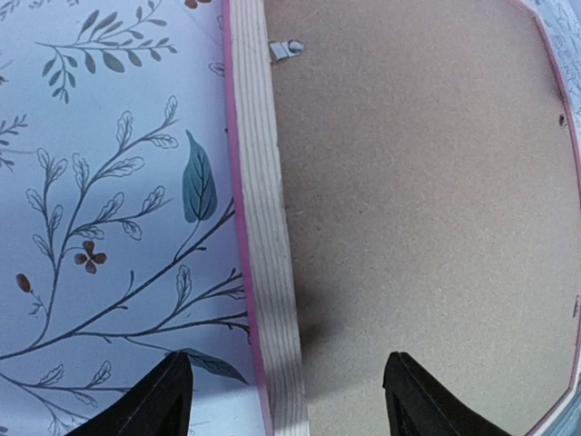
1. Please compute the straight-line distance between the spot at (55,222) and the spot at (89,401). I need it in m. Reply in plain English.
The segment joining the spot at (55,222) and the spot at (89,401) has a length of 0.074m.
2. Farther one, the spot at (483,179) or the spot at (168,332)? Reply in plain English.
Between the spot at (483,179) and the spot at (168,332), the object deeper in the scene is the spot at (483,179).
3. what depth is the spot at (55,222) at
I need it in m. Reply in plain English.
The distance from the camera to the spot at (55,222) is 0.095m.
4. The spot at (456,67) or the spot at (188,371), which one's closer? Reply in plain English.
The nearer to the camera, of the spot at (188,371) and the spot at (456,67), is the spot at (188,371).
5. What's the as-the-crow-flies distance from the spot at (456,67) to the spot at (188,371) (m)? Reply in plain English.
From the spot at (456,67) to the spot at (188,371) it is 0.199m.
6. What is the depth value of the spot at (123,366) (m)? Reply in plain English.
The depth of the spot at (123,366) is 0.100m.
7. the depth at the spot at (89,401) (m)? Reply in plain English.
Measured from the camera, the spot at (89,401) is 0.093m away.
